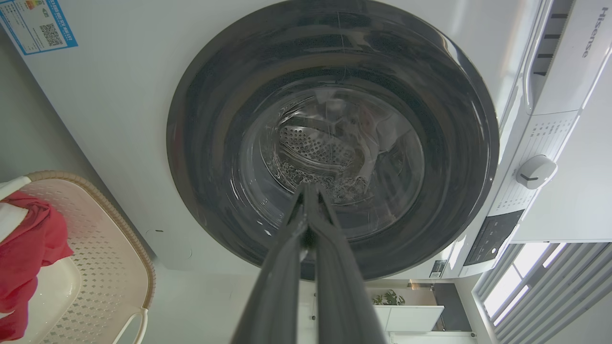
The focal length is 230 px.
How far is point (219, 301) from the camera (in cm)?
96.5
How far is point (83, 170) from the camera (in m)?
0.42
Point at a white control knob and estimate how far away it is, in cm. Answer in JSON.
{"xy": [536, 171], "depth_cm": 29.8}
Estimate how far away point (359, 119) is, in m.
0.36
